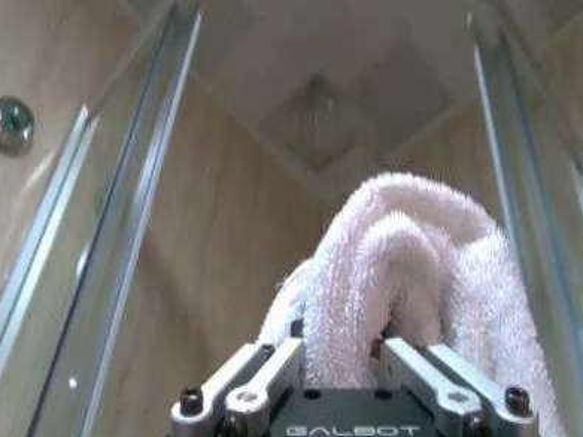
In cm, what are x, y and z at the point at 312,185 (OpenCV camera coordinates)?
(7.6, -9.0, 174.8)

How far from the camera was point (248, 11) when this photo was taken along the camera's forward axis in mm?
1353

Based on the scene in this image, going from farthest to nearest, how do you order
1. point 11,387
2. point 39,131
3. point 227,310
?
1. point 227,310
2. point 39,131
3. point 11,387

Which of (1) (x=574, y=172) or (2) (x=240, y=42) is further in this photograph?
(2) (x=240, y=42)

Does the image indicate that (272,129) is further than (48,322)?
Yes

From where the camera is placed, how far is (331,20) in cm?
134.4

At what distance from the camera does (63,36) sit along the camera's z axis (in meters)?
1.244

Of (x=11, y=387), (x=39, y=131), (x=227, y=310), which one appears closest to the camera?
(x=11, y=387)

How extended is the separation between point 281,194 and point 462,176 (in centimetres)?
59.9

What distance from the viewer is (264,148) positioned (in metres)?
1.667

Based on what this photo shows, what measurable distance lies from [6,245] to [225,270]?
0.558 metres

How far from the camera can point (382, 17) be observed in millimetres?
1322

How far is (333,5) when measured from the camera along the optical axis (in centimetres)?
131.7

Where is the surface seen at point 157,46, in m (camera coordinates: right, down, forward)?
(-0.253, -0.244, 0.916)

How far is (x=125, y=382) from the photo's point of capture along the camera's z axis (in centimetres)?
109.7

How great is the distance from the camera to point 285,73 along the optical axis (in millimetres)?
1472

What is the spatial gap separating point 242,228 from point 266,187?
0.602 feet

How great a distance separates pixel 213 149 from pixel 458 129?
76.2 centimetres

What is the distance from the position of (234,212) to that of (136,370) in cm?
48.8

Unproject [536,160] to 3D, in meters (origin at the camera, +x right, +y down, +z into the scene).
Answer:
(0.374, -0.067, 0.724)

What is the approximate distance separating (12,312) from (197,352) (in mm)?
441

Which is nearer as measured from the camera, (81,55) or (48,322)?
(48,322)

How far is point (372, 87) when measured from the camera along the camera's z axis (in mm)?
1468
